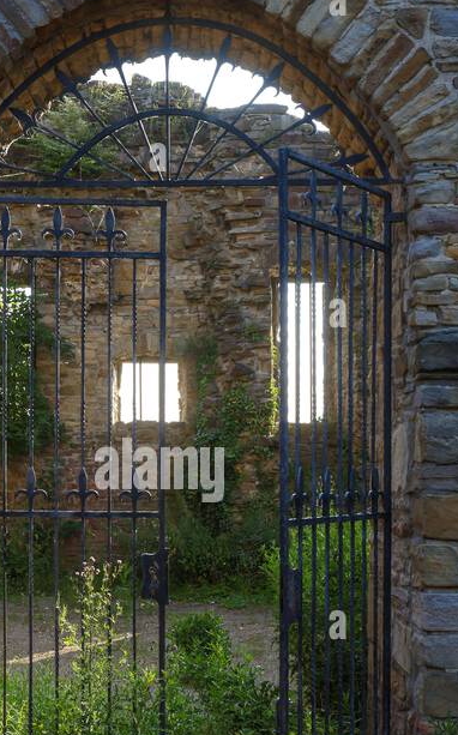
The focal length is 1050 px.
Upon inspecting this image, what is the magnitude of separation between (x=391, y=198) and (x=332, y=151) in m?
7.19

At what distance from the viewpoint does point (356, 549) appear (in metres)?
6.00

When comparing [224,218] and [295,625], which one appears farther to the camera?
[224,218]

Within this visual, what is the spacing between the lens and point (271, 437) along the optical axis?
1256 cm

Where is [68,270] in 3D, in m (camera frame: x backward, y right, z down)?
(-13.19, -1.98, -1.17)

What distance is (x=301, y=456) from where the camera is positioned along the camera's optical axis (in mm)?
4245

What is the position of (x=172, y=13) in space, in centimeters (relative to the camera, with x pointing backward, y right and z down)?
(-561, -30, -175)

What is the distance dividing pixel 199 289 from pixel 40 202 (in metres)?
8.08

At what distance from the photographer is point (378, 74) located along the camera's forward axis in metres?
5.24

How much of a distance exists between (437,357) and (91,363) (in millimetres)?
8713

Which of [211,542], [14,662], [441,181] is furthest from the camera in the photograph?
[211,542]

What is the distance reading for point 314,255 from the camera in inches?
189

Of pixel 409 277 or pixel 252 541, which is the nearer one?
pixel 409 277

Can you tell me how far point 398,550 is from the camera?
5.27 meters

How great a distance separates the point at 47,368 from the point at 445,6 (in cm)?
851

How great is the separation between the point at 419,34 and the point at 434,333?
1.42 meters

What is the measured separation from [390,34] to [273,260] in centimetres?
772

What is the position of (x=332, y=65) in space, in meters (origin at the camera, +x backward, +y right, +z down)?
(-5.37, 0.49, -1.42)

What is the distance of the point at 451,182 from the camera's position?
5.17 m

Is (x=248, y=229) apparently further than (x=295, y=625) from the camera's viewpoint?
Yes

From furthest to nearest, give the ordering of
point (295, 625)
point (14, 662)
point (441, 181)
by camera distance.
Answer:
point (14, 662)
point (295, 625)
point (441, 181)

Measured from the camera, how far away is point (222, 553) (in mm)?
11861

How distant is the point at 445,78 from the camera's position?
5241 mm
